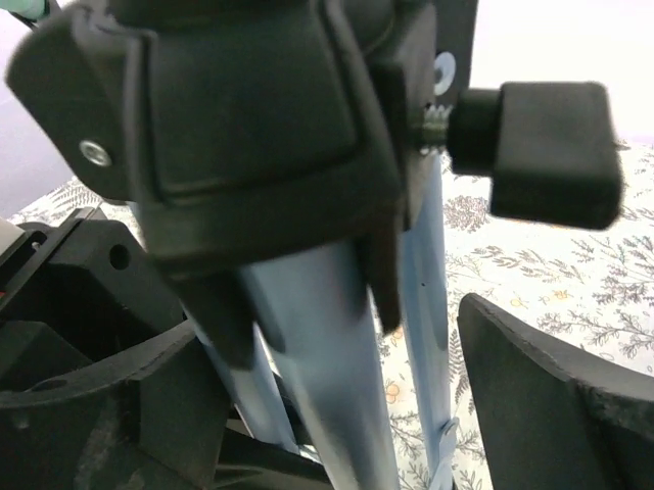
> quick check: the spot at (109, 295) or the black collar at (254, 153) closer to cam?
the black collar at (254, 153)
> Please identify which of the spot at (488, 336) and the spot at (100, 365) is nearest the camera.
the spot at (100, 365)
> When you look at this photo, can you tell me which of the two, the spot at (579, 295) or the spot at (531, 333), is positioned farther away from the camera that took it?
the spot at (579, 295)
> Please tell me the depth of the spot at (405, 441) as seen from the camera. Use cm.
32.4 centimeters
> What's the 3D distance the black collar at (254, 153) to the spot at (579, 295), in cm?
41.5 centimeters
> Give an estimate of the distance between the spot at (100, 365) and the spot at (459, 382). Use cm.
31.1 centimeters
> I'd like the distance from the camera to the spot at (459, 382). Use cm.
34.7 centimeters
